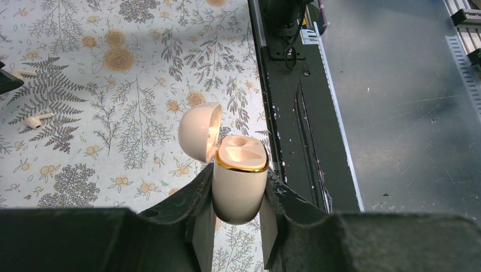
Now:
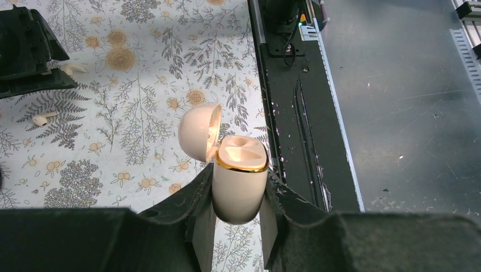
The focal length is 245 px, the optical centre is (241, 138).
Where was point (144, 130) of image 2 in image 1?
[143, 133]
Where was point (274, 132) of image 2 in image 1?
[275, 136]
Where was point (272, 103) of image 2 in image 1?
[273, 106]
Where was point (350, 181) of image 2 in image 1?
[351, 186]
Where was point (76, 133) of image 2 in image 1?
[71, 136]
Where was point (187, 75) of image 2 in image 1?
[187, 77]
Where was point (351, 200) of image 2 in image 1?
[352, 205]
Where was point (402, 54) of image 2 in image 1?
[400, 59]
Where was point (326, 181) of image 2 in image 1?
[327, 185]
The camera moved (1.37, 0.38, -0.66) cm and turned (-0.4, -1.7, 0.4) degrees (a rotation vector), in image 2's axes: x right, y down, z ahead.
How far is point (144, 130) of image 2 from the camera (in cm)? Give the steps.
In image 1: (143, 133)
Lens distortion: small
Corrected for the turn = (143, 133) rotated by (0.4, 1.7, -0.4) degrees = (151, 132)
Disparity in x = 151 - 144 = 7 px, too small to triangulate
Estimated depth: about 37.9 cm
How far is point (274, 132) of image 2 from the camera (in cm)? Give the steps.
In image 1: (275, 136)
Lens distortion: small
Corrected for the turn = (275, 136) rotated by (0.4, 1.7, -0.4) degrees = (282, 134)
Disparity in x = 282 - 274 = 8 px, too small to triangulate
Estimated depth: about 41.8 cm
